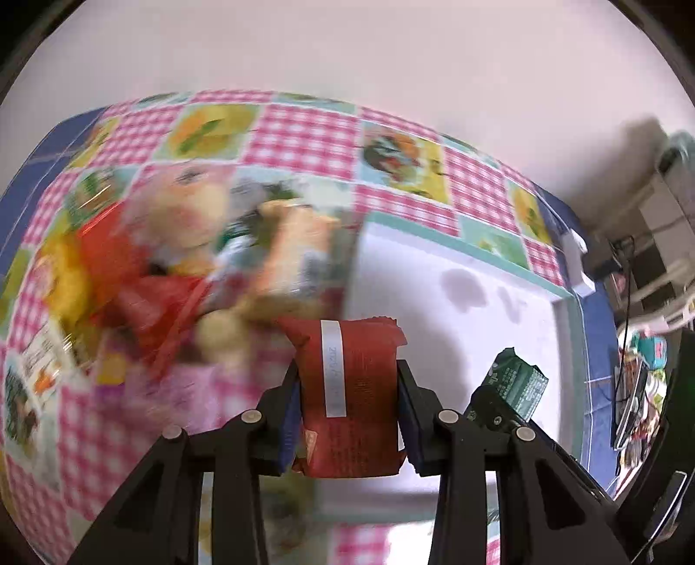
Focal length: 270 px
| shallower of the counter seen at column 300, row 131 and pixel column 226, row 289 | pixel column 226, row 289 |
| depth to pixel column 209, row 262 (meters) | 0.167 |
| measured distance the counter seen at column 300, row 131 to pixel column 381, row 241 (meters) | 0.174 |
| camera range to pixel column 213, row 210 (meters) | 0.143 |
